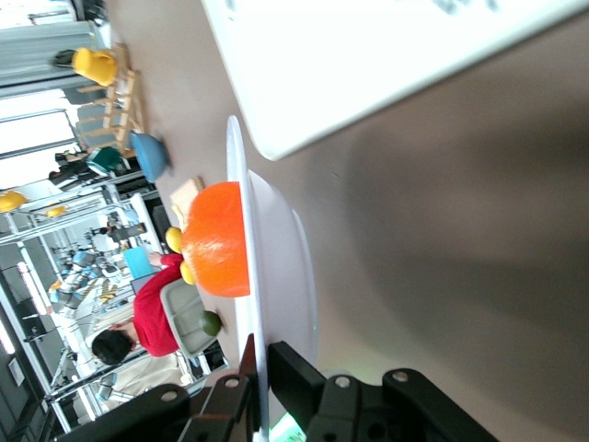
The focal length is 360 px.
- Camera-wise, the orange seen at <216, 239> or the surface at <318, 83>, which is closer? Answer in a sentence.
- Of the two, the orange seen at <216, 239> and the surface at <318, 83>, the one nearest the camera is the orange seen at <216, 239>.
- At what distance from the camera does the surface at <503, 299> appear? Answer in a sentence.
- The distance from the camera to the surface at <503, 299> is 22.1 cm.
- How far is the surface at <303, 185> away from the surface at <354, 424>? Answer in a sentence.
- The direct distance between the surface at <303, 185> and the surface at <354, 424> works out to 31.2 cm.
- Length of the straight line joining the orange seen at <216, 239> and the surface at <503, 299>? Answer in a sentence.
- The estimated distance from the surface at <503, 299> to the orange seen at <216, 239> is 18.0 cm.
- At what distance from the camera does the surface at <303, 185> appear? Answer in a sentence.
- The surface at <303, 185> is at a depth of 39.1 cm.
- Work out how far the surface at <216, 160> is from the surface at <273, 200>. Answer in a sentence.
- The surface at <216, 160> and the surface at <273, 200> sit about 47.1 cm from each other.
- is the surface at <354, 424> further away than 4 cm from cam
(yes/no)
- yes
